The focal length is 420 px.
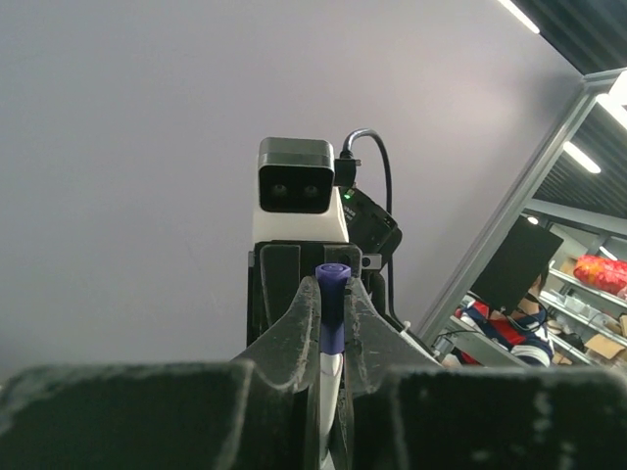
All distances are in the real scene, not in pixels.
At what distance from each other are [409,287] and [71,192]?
0.581 m

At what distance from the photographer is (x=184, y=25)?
62.4 cm

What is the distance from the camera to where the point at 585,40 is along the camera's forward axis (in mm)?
2373

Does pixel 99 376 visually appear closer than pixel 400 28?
Yes

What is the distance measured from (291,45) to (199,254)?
1.186ft

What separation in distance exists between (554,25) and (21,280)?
291.2 centimetres

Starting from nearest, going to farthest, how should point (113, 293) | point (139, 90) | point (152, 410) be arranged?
point (152, 410) → point (139, 90) → point (113, 293)

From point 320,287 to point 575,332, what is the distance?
4572mm

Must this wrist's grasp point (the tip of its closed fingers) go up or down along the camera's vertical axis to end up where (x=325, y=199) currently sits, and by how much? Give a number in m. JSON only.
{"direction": "up", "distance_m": 0.039}

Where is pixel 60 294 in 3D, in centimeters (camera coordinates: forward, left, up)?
(68.0, 39.5, -9.3)

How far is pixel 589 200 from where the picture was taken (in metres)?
4.302

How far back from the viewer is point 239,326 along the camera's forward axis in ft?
2.440

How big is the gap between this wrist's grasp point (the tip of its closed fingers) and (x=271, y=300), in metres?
0.081

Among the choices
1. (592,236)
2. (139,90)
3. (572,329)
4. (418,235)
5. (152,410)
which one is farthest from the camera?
(592,236)

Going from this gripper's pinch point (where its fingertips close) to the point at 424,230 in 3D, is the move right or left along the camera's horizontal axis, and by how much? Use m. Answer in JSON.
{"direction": "right", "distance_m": 0.197}

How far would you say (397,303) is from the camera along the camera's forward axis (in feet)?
2.574

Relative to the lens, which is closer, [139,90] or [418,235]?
[139,90]

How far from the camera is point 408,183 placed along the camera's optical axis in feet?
2.404

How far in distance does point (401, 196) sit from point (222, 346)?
40.9cm

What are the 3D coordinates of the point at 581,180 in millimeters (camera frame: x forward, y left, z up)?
(4090, -2724, 552)

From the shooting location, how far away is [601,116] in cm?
312.2

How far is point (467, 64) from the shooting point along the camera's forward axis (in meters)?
0.702

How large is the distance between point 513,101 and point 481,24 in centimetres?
14.3

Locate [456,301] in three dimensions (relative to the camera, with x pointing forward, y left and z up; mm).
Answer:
(788, -273, -127)

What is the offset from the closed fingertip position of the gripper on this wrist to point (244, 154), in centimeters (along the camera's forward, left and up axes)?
(52.9, 11.6, 14.7)

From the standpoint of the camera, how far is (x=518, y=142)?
751 millimetres
